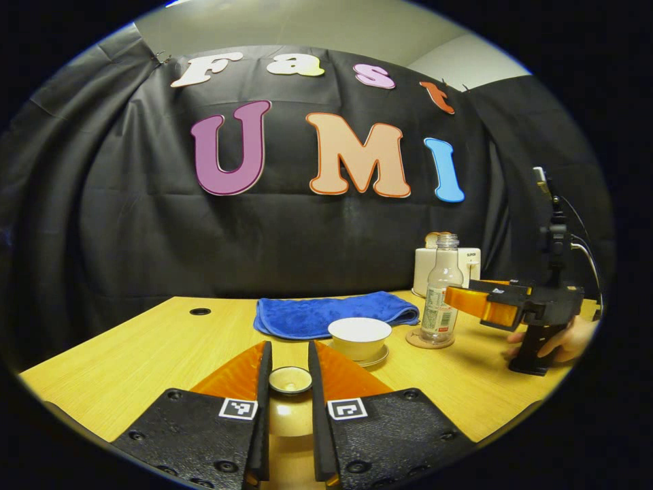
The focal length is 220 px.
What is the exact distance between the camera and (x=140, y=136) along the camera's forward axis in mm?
440

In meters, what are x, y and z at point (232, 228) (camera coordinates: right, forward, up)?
(-0.259, 0.565, 0.055)

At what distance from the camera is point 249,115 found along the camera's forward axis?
0.46 meters

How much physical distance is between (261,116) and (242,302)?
1.894 ft

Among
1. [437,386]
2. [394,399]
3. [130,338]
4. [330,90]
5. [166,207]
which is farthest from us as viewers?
[330,90]

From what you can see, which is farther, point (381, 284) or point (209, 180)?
point (381, 284)

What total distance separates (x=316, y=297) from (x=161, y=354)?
47.0 cm

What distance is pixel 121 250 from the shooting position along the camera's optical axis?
1.422ft

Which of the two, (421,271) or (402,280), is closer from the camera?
(421,271)

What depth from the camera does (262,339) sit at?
330 mm

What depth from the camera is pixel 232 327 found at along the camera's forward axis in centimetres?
37.3

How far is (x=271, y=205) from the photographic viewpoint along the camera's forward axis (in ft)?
1.91

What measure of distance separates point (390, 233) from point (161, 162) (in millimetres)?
771

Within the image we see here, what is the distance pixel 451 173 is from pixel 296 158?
600mm

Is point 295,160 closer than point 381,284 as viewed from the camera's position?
Yes

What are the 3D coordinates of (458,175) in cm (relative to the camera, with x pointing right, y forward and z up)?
(54.5, 72.3, 31.3)

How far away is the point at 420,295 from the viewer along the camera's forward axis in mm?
616

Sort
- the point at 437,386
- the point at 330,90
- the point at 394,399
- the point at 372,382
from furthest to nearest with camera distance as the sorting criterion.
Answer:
the point at 330,90 → the point at 437,386 → the point at 372,382 → the point at 394,399

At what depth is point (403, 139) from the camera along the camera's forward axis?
665mm

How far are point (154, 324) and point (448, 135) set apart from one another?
47.89 inches

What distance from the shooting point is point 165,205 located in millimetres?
511

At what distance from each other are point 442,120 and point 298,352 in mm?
1080

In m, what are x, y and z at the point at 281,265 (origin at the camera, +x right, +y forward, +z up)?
(-0.127, 0.600, -0.064)
